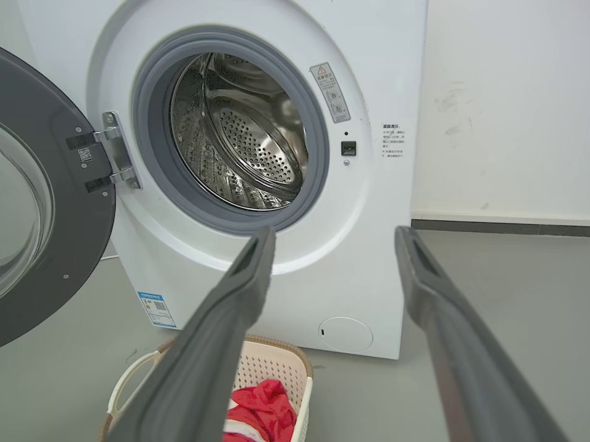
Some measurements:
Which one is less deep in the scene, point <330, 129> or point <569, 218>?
I'd say point <330, 129>.

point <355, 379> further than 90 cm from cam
nope

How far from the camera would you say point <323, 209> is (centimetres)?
51.7 cm, roughly.

